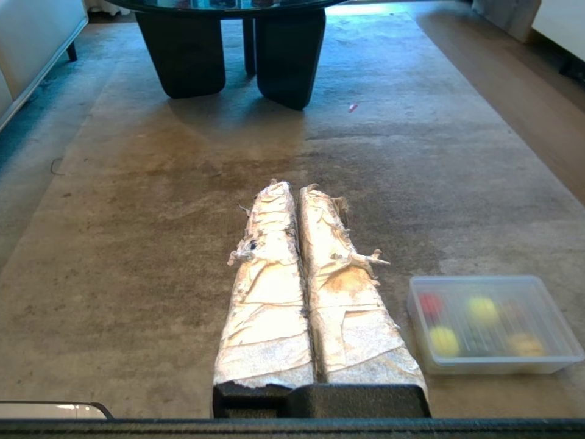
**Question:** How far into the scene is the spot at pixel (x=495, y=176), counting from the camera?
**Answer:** Maybe 119.6 centimeters.

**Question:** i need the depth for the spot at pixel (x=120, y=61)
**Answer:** Somewhere near 175.1 centimeters.

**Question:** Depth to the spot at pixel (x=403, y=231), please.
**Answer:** Roughly 103.2 centimeters.

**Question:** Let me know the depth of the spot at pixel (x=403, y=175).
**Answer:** It's about 119.1 centimeters away.

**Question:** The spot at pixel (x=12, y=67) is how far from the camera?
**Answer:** About 113.4 centimeters.

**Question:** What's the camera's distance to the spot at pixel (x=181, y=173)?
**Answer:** Estimated at 118.1 centimeters.

